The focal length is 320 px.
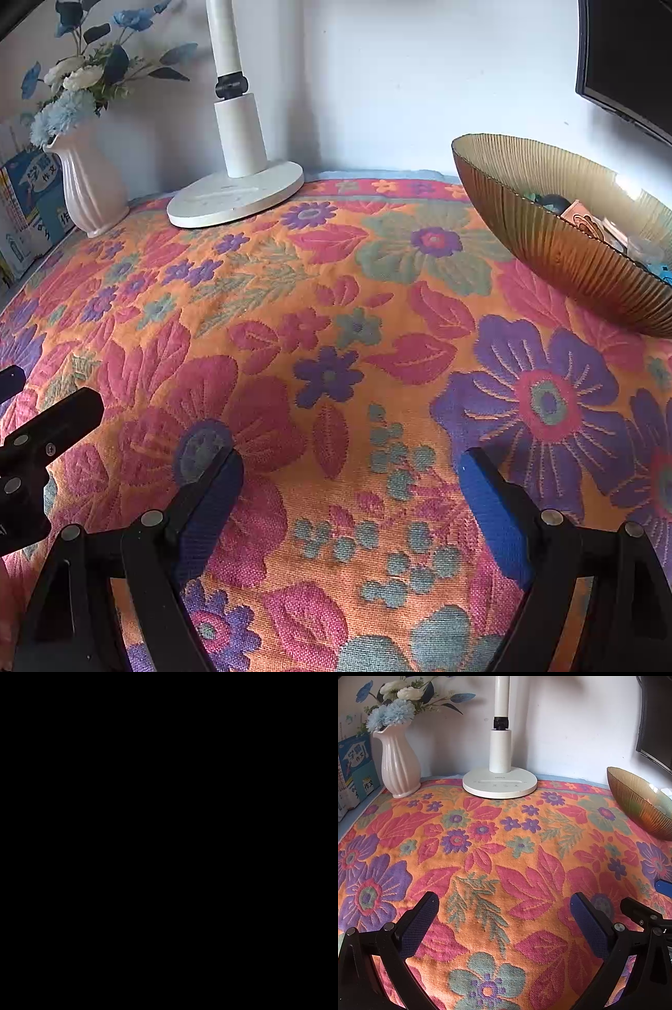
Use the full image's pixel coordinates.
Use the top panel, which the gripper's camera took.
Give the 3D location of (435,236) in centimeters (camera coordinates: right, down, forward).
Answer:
(7.6, -7.9, 23.1)

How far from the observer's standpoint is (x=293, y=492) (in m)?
0.111

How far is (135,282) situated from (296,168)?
211mm

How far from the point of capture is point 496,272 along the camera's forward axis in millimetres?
196

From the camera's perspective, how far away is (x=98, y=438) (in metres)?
0.129

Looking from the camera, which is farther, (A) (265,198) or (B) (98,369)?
(A) (265,198)

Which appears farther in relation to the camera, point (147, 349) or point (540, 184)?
point (540, 184)

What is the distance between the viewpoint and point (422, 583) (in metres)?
0.082

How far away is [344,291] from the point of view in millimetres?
190

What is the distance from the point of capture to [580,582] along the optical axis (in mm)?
65

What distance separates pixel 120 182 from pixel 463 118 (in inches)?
17.95

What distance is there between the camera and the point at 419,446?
0.394 ft

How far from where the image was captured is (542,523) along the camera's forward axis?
0.058m

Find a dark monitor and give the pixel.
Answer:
[671, 77]

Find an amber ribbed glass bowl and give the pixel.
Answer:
(588, 244)

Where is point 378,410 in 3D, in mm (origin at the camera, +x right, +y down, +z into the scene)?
(18, 32, 134)

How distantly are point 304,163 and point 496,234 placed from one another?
0.309 m

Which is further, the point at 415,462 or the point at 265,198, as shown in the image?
the point at 265,198

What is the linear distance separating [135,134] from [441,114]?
450mm
